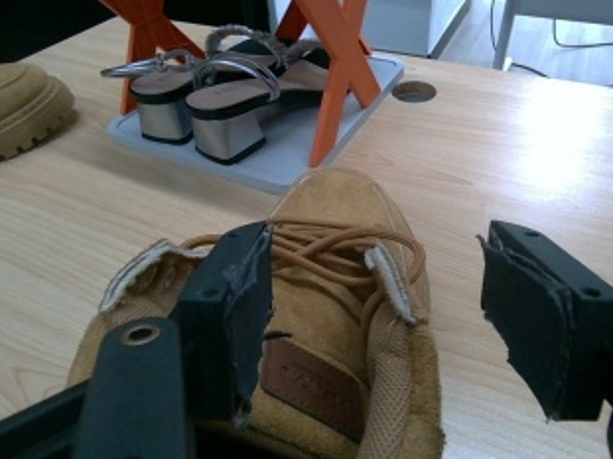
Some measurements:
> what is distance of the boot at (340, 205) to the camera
24.6 cm
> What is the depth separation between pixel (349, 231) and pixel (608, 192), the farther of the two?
13.4 cm
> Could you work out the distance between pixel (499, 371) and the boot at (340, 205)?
13.4 cm
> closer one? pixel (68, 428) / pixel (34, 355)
Pixel (68, 428)
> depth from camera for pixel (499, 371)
24.0 cm
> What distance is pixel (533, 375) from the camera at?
7.9 cm
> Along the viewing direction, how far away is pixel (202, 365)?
7.5 cm
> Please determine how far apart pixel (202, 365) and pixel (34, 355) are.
27.0 cm
